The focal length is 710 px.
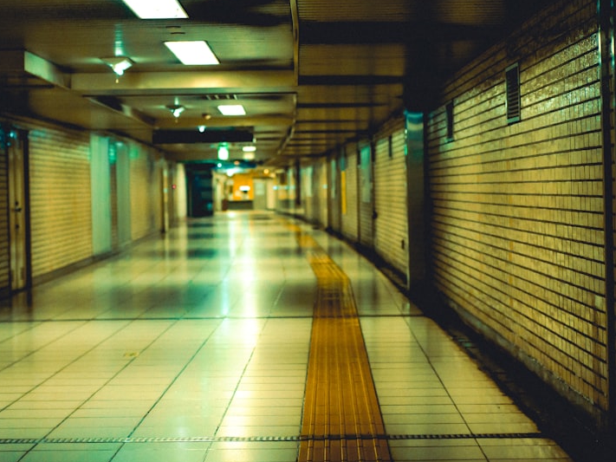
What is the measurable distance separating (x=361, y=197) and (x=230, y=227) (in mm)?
11757

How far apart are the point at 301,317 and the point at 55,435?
14.8 feet

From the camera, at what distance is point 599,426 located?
4426mm

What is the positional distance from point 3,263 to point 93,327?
11.3 feet

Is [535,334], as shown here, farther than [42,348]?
No

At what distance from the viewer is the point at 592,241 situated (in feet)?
15.0

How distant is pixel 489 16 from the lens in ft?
18.9

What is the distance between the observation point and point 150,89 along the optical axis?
388 inches

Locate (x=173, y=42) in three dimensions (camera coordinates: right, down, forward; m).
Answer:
(-1.48, -2.08, 7.73)

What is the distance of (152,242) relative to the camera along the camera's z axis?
21922 mm

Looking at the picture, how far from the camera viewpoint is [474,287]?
7798 mm

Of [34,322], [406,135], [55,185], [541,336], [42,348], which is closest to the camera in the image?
[541,336]

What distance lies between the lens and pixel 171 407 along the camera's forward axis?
5.10 m

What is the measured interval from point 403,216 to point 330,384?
7032 millimetres

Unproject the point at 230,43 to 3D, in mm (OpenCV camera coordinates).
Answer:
(-879, -2108, 7953)

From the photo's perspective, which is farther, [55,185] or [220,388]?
[55,185]

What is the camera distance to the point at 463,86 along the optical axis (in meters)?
8.15

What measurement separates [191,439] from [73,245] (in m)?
11.0

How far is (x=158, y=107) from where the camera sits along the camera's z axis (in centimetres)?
1329

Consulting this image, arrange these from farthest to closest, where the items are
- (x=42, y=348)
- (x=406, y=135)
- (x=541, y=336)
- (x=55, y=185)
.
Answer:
(x=55, y=185)
(x=406, y=135)
(x=42, y=348)
(x=541, y=336)

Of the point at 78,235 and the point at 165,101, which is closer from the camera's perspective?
the point at 165,101

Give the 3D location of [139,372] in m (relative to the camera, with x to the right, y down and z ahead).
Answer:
(-1.46, 1.23, 6.13)

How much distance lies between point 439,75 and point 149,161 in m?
16.9
